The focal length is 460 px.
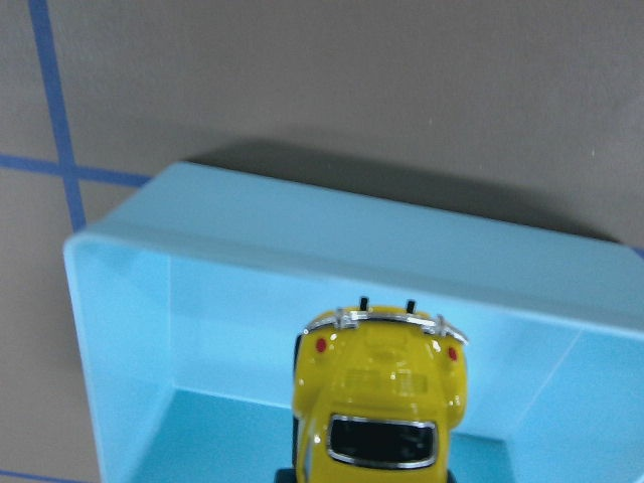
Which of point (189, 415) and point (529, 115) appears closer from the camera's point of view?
point (529, 115)

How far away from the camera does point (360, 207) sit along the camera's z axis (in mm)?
264

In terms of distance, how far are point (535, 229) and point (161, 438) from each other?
0.311 meters

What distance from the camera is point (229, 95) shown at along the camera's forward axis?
0.826 ft

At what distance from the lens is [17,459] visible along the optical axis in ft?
1.553

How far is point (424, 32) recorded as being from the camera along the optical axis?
228 millimetres

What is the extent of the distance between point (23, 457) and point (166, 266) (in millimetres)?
325

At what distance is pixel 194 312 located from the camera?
34.5 cm

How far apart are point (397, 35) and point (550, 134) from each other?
9.9 cm

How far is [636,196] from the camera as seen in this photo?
0.874 ft

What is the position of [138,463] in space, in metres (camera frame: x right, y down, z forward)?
(-0.135, 0.165, 0.341)

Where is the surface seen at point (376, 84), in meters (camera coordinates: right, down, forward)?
(0.029, -0.082, 0.243)

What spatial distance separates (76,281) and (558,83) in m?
0.252

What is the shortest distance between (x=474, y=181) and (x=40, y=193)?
26.8 centimetres

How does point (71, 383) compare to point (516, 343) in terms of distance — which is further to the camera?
point (71, 383)

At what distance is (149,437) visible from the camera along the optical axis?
13.91 inches

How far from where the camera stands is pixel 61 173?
0.286 m

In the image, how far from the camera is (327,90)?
247mm

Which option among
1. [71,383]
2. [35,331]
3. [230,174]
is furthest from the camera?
[71,383]

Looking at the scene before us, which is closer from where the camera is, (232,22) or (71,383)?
(232,22)

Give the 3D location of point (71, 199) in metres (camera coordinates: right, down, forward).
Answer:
(-0.160, -0.026, 0.296)

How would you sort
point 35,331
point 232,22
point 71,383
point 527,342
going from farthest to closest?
point 71,383 > point 35,331 > point 527,342 > point 232,22

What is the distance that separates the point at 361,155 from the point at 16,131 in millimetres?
204
